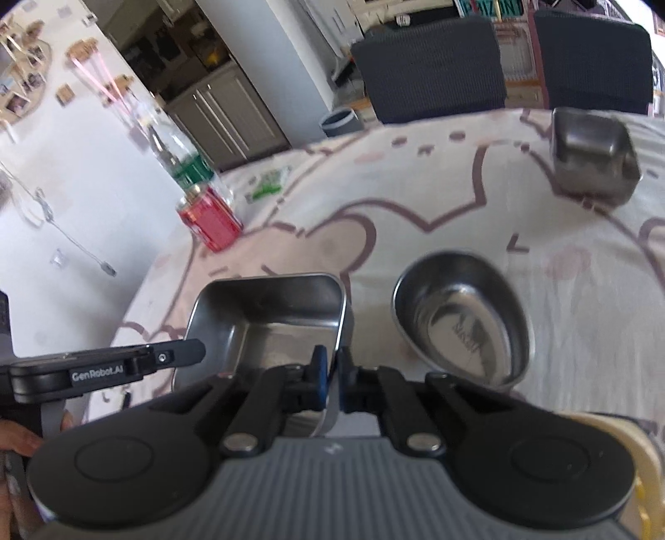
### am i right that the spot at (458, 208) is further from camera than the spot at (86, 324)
No.

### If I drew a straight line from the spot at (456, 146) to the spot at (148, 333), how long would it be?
It's about 52.2 cm.

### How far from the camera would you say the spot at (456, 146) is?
Depth: 36.2 cm.

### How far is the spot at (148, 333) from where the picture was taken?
Close to 41.3 cm.

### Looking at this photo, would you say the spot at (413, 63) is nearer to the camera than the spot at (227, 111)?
Yes.

